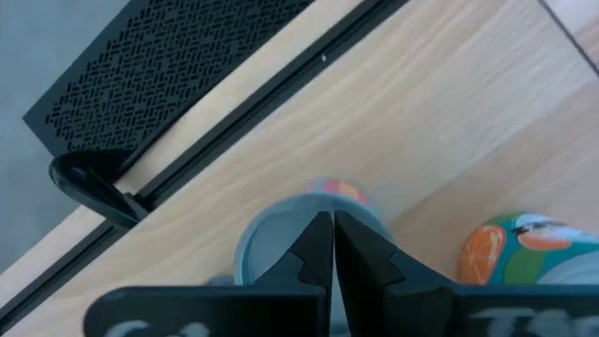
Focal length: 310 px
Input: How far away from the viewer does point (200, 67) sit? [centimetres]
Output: 50.0 cm or so.
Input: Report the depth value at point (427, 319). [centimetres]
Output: It's 4.2 cm away.
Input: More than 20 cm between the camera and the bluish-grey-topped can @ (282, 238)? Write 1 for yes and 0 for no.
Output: 0
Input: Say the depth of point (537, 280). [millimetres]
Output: Roughly 107 mm.
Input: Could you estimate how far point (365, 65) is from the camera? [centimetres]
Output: 16.2 cm, roughly.
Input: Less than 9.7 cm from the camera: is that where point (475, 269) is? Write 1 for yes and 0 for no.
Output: 0
